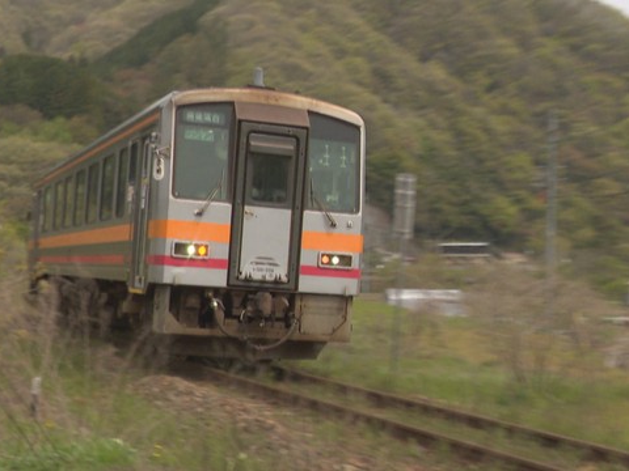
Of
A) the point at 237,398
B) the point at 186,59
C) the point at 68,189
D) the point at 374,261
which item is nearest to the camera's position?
the point at 237,398

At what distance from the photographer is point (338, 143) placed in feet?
36.3

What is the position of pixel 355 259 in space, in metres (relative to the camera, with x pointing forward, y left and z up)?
(10.99, -0.50, -0.29)

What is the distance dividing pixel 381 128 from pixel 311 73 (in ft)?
42.9

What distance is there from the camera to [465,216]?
2155 centimetres

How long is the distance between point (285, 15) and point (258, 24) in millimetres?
2923

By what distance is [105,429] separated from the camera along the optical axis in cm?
700

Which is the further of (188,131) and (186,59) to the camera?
(186,59)

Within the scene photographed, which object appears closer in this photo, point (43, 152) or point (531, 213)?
point (531, 213)

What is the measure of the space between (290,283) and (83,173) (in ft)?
19.5

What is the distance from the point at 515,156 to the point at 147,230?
12695 mm

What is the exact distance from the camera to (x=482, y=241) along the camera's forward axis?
20.0m

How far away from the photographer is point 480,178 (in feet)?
69.5

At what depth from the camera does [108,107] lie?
69.2 meters

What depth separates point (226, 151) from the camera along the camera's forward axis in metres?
10.5

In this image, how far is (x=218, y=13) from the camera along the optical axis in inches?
2253

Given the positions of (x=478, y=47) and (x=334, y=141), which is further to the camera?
(x=478, y=47)

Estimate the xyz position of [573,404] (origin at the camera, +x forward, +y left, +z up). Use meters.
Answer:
(9.70, -2.76, -1.81)

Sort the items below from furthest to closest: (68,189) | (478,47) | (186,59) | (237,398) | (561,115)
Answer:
1. (186,59)
2. (478,47)
3. (561,115)
4. (68,189)
5. (237,398)

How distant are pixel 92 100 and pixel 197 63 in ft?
75.2

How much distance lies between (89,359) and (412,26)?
29083 mm

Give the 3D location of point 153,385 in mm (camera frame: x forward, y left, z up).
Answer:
(9835, 1747, -1632)

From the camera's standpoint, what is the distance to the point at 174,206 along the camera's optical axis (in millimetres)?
10142
